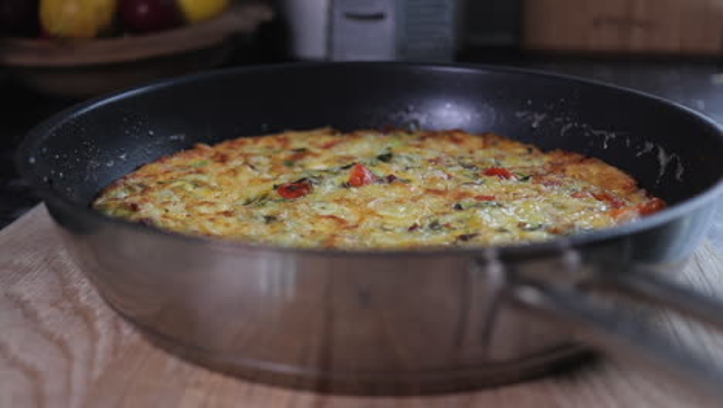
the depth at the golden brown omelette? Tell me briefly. Looking through the camera, the golden brown omelette is about 51.1 centimetres away.
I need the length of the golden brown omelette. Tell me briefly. The object referred to as the golden brown omelette is roughly 23.0 centimetres long.
